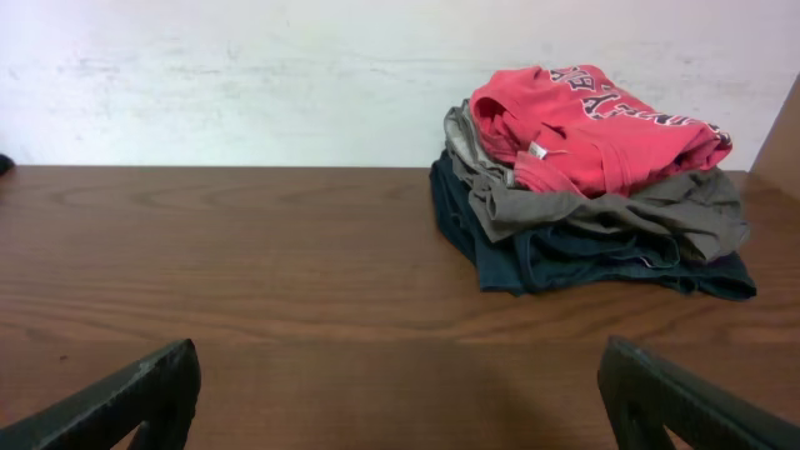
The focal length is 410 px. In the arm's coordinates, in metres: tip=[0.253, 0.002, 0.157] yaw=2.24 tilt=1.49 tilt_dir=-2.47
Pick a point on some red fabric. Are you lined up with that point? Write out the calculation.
Red fabric: pixel (618, 144)
Going straight down, the gripper lands: below the picture
Offset right in the picture ~ 0.184 m
Offset up in the picture ~ 0.263 m
Picture right, in the arm's axes = (cos(yaw), sin(yaw)) = (cos(2.24), sin(2.24)) = (-0.620, 0.784)
Picture up, in the arm's axes = (-sin(yaw), cos(yaw)) = (-0.784, -0.620)
Move = offset right * picture right + offset up * picture up = 0.184 * (-0.620, 0.784) + 0.263 * (-0.784, -0.620) = (-0.320, -0.019) m
New position = tip + move = (0.253, 0.002) + (-0.320, -0.019) = (-0.067, -0.017) m
Distance to move = sqrt((-0.320)**2 + (-0.019)**2) = 0.321 m
Lined up (within 0.02 m)? 0.321 >= 0.02, so no
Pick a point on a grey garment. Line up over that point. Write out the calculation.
Grey garment: pixel (688, 208)
Going straight down, the gripper lands: below the picture
Offset right in the picture ~ 0.256 m
Offset up in the picture ~ 0.254 m
Picture right, in the arm's axes = (cos(yaw), sin(yaw)) = (cos(2.24), sin(2.24)) = (-0.620, 0.784)
Picture up, in the arm's axes = (-sin(yaw), cos(yaw)) = (-0.784, -0.620)
Move = offset right * picture right + offset up * picture up = 0.256 * (-0.620, 0.784) + 0.254 * (-0.784, -0.620) = (-0.358, 0.043) m
New position = tip + move = (0.253, 0.002) + (-0.358, 0.043) = (-0.105, 0.045) m
Distance to move = sqrt((-0.358)**2 + 0.043**2) = 0.361 m
Lined up to begin with (within 0.02 m)? 0.361 >= 0.02, so no
